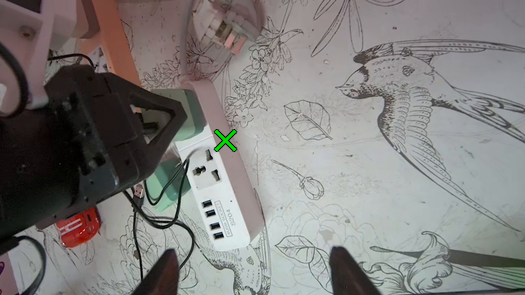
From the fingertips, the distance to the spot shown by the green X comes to 19 cm.
